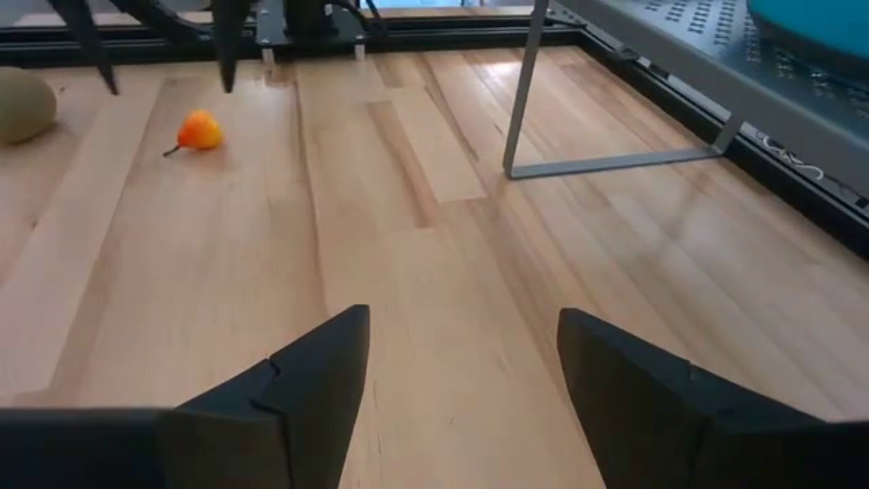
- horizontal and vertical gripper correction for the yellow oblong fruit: 34.4cm left, 4.2cm up
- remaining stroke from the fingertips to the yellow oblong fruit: 28.5cm
